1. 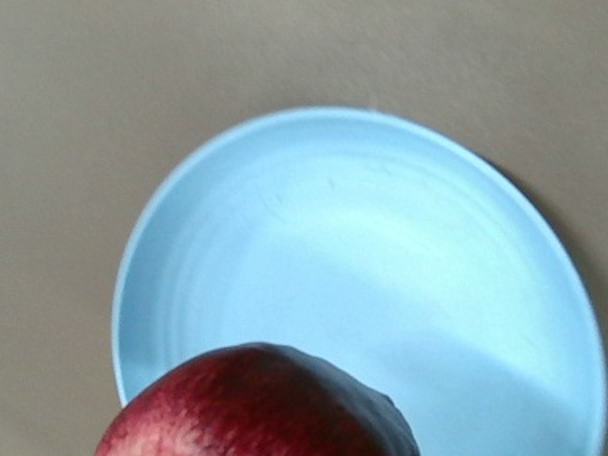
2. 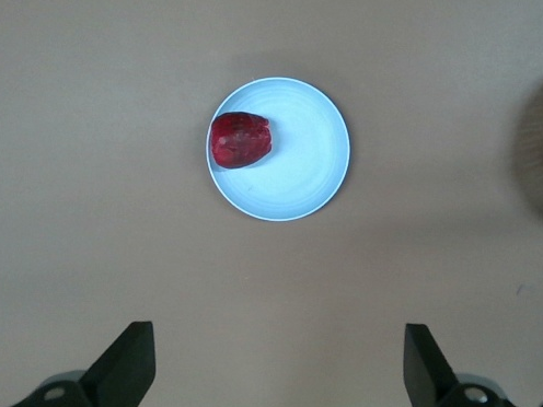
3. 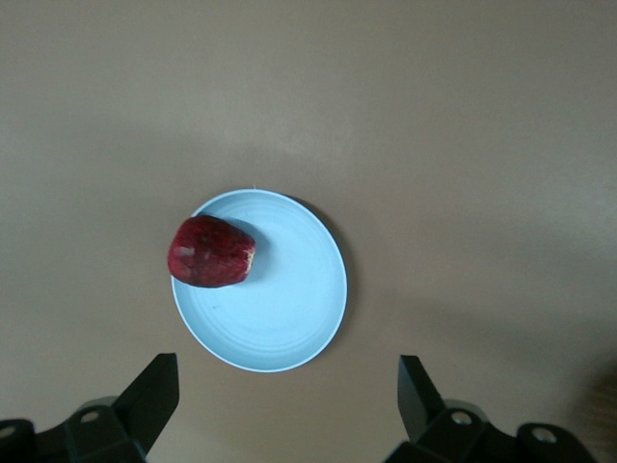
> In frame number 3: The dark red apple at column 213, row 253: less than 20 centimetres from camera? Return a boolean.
False
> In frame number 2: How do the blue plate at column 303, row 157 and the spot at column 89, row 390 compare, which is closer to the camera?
The spot at column 89, row 390.
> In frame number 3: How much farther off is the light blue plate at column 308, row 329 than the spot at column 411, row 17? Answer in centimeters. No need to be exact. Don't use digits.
Six centimetres.
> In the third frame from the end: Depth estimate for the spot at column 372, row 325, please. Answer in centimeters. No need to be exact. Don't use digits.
Twenty-four centimetres.
